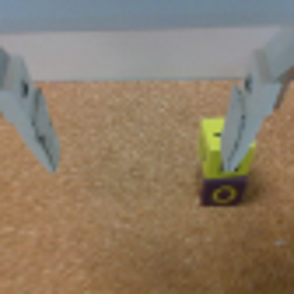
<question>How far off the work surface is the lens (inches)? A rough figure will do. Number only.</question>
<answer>11</answer>
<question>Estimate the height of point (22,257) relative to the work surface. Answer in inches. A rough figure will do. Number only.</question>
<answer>0</answer>
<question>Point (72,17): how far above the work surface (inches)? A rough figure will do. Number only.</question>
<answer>3</answer>
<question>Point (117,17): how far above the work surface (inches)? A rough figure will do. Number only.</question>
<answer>3</answer>
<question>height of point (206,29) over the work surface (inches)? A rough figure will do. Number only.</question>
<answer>2</answer>
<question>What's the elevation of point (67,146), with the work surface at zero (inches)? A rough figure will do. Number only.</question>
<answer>0</answer>
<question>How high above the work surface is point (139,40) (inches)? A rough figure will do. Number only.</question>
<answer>2</answer>
